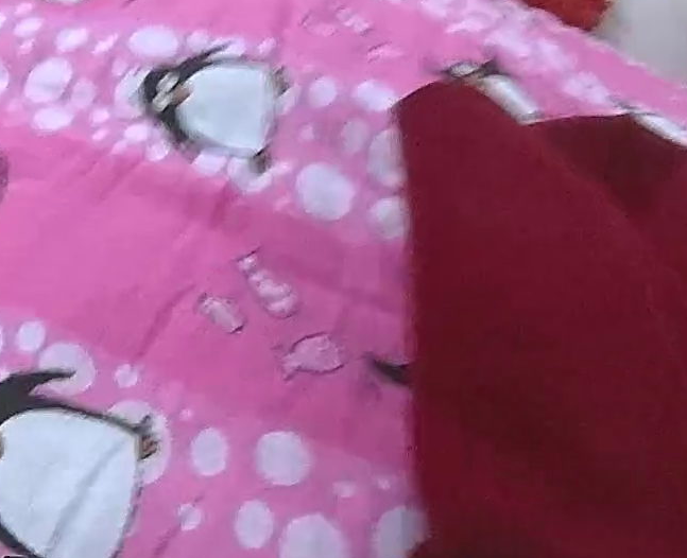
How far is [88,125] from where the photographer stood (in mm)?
205

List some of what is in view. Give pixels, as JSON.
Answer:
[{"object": "dark red sweater", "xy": [648, 414]}]

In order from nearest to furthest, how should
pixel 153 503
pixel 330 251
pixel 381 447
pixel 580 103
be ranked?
pixel 153 503, pixel 381 447, pixel 330 251, pixel 580 103

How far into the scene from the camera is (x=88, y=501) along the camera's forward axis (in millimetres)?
127

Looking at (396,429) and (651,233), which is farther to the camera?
(651,233)

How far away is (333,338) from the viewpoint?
0.182 m

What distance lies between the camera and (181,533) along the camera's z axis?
0.130m

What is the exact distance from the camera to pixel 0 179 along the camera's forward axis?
0.582 ft

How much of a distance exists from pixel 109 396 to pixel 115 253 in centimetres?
4.6

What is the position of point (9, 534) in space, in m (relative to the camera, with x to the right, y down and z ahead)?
(-0.069, 0.052, 0.114)

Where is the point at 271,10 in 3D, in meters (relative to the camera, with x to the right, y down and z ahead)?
(-0.024, -0.111, 0.250)

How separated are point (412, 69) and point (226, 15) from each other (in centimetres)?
7.4

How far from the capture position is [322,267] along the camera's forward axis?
19.6 centimetres

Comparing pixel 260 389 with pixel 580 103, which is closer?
pixel 260 389

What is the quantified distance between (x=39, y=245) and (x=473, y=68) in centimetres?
18.7

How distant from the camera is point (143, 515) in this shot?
129 mm

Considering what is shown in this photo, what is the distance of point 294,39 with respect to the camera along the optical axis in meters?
0.241

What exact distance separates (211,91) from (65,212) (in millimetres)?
72
